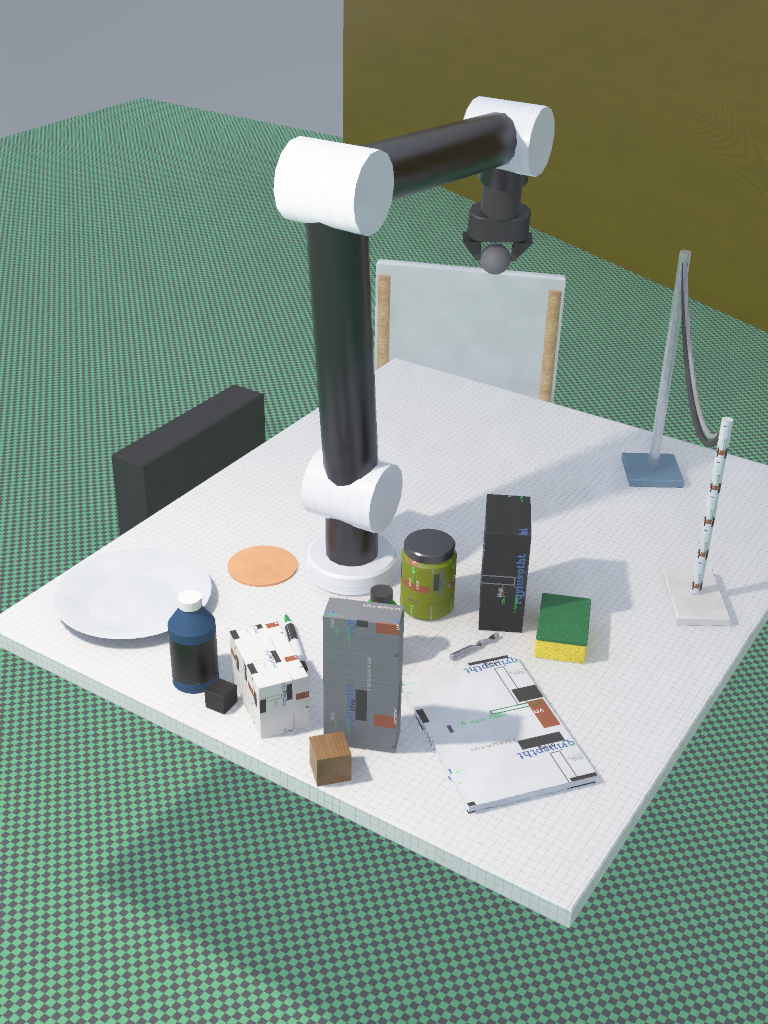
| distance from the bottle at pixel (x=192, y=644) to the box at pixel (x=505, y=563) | 1.4 feet. |
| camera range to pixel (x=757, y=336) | 15.0 feet. |
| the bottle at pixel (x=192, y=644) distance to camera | 5.2 feet. |
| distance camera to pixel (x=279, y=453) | 7.2 feet. |
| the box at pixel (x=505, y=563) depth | 5.6 feet. |
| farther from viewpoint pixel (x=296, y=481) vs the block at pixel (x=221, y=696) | Pixel (x=296, y=481). |
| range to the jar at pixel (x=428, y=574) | 5.7 feet. |
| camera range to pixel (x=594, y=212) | 17.0 feet. |
